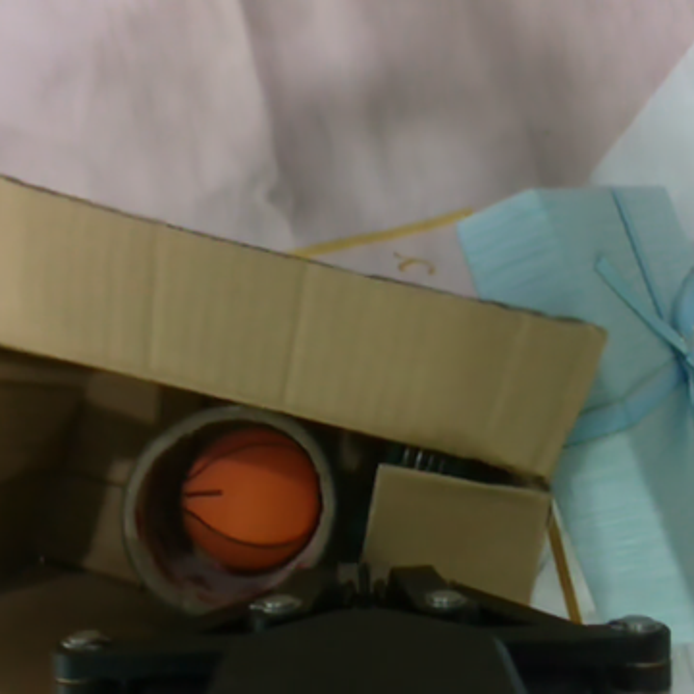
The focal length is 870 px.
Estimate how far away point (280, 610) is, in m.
0.13
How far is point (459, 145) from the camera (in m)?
0.42
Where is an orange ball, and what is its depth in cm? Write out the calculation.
Location: (249, 484)
Endpoints: (250, 428), (250, 571)
Size in pixels = 571 - 428 = 143 px
Physical size ≈ 6.0 cm
Depth = focal length * physical size / size in pixels = 870 * 6.0 / 143 = 36.5 cm
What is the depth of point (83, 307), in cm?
26.9
